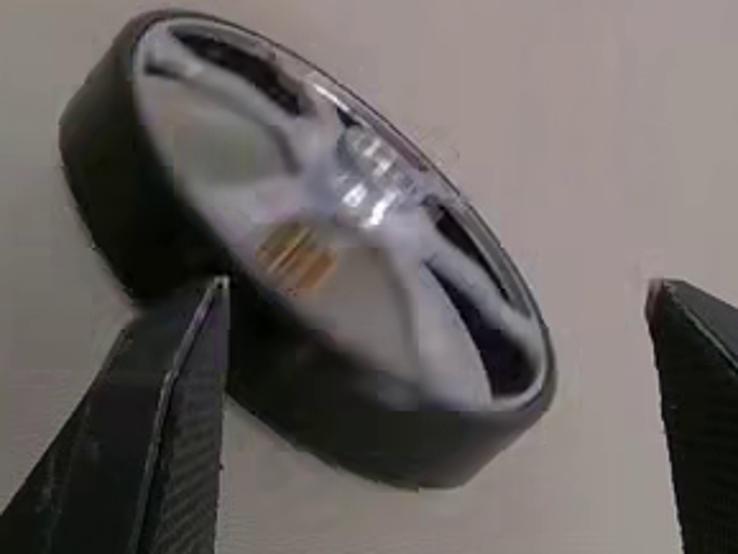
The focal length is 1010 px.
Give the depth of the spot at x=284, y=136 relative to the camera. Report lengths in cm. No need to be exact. 19 cm
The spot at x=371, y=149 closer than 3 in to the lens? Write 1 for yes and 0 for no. 0
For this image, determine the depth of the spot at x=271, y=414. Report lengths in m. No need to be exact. 0.17 m
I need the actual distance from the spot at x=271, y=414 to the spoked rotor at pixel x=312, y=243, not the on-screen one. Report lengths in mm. 31 mm
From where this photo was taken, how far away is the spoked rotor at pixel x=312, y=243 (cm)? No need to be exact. 18 cm
